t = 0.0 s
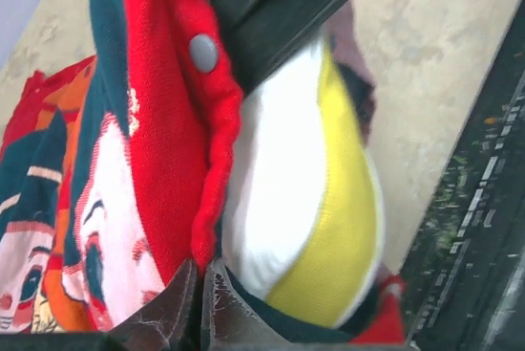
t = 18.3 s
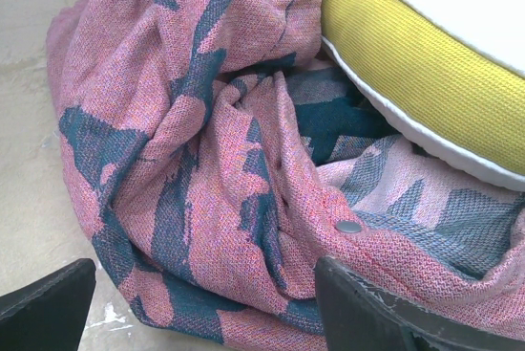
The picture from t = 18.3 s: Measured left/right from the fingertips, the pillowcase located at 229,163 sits 1.1 cm to the right.
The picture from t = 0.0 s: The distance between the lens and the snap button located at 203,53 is 14.5 cm.
